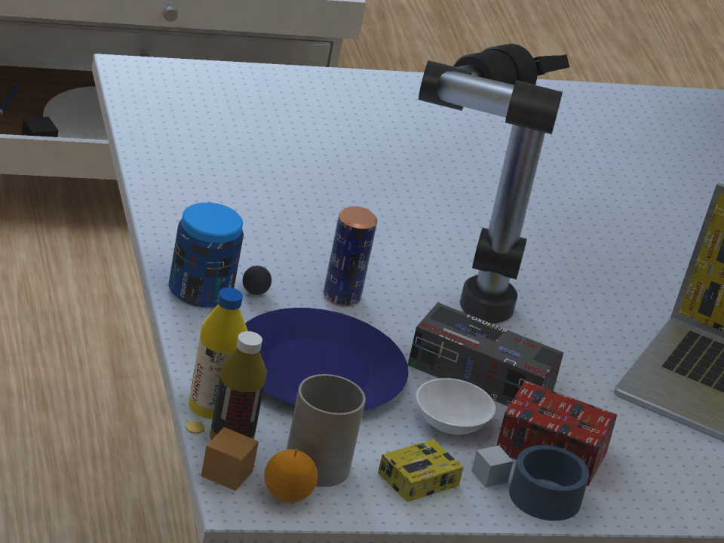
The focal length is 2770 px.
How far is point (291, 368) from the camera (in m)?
3.62
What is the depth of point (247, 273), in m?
3.74
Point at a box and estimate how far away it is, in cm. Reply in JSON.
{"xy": [420, 470], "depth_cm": 344.2}
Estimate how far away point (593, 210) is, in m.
4.11
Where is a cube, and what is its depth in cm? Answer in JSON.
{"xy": [229, 458], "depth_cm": 337.2}
